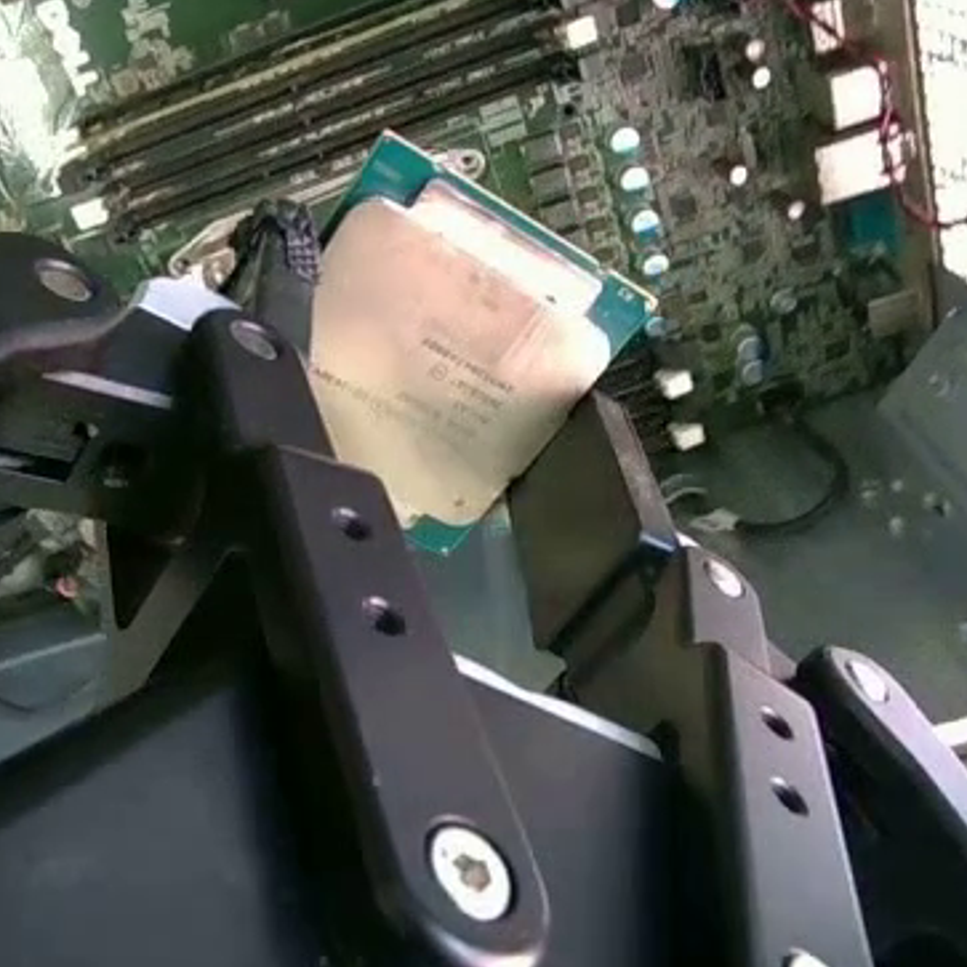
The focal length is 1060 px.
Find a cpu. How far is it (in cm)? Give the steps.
Location: (446, 355)
Edge pixels: (318, 275), (555, 428)
Span in the image = sqrt((555 - 318)**2 + (428 - 275)**2) = 282 px
Actual span ~ 4.0 cm
Depth = focal length * actual span / span in the image = 1060 * 4.0 / 282 = 15.0 cm
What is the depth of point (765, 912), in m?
0.074
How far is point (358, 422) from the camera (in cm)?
15.2
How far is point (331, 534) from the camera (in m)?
0.088
